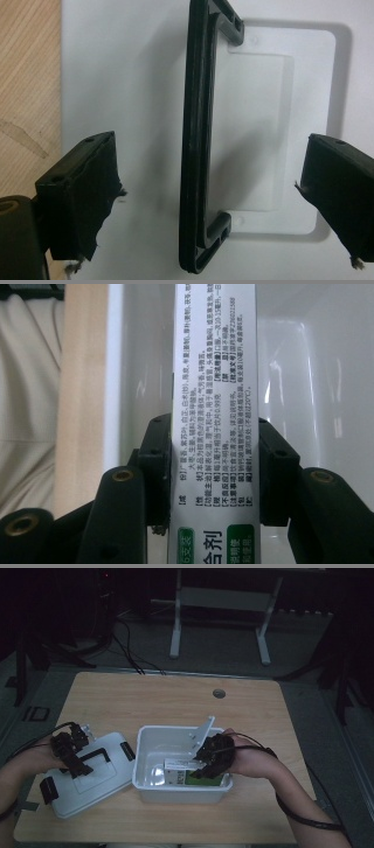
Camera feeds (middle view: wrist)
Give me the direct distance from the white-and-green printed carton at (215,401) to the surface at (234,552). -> 1.9 inches.
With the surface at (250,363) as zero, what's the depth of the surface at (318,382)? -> 6.5 inches.
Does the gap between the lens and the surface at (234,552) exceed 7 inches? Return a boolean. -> False
